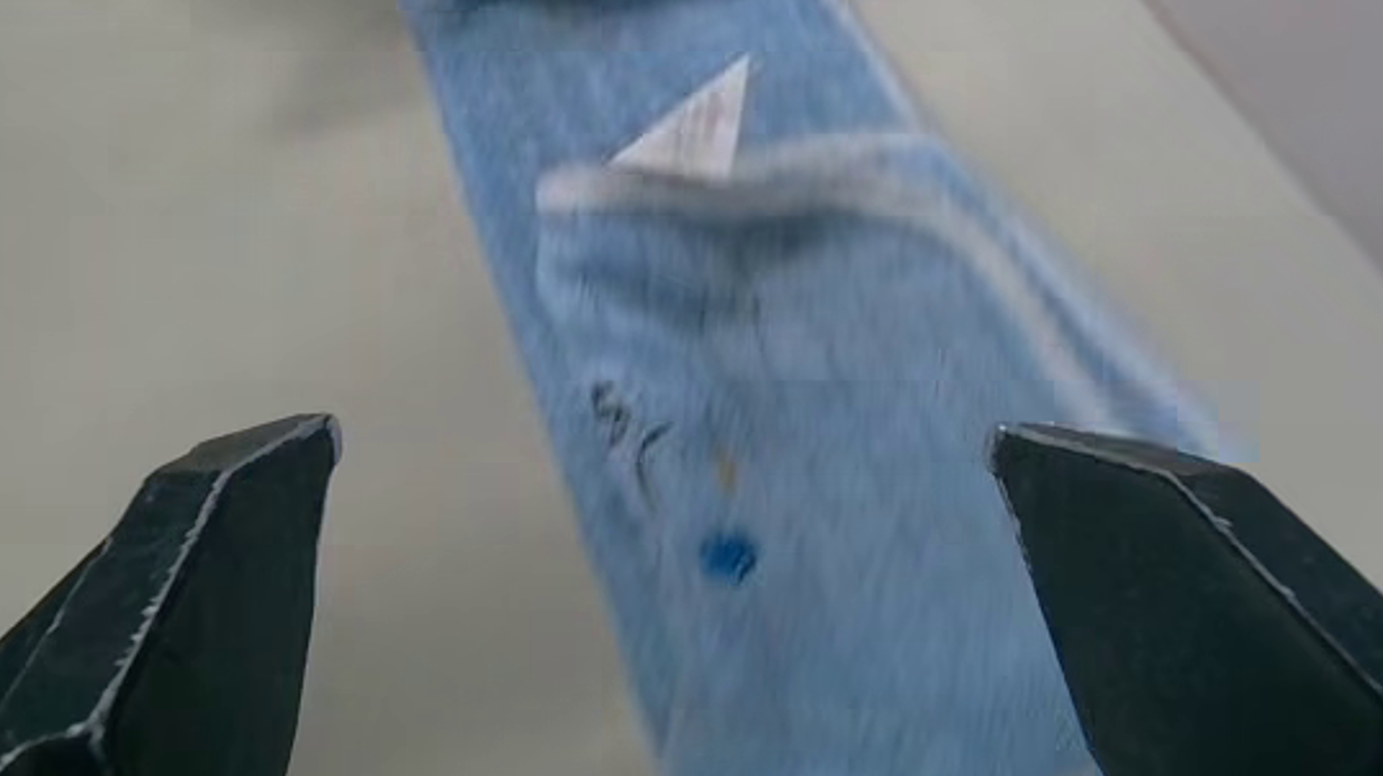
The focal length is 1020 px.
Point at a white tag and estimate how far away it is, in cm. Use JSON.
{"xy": [695, 129], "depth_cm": 25.5}
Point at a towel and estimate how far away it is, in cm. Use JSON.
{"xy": [808, 363], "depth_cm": 22.8}
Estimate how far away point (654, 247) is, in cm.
23.8
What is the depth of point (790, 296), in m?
0.235
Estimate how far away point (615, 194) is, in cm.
24.4
